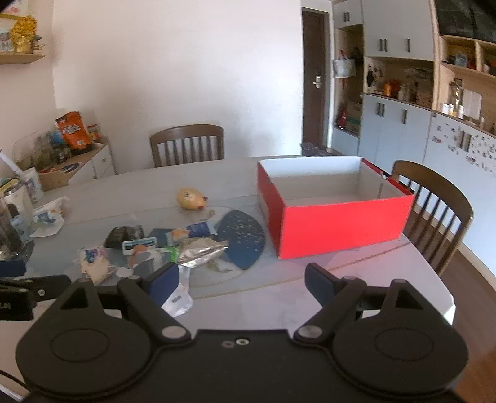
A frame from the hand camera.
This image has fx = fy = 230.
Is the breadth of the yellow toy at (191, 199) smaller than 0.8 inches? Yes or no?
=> No
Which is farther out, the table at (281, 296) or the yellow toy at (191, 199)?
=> I think the yellow toy.
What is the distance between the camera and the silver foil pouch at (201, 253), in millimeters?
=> It's about 359 millimeters away.
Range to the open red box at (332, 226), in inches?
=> 14.4 inches from the camera.
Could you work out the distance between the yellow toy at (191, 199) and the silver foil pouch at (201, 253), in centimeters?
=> That's roughly 19.1 centimeters.
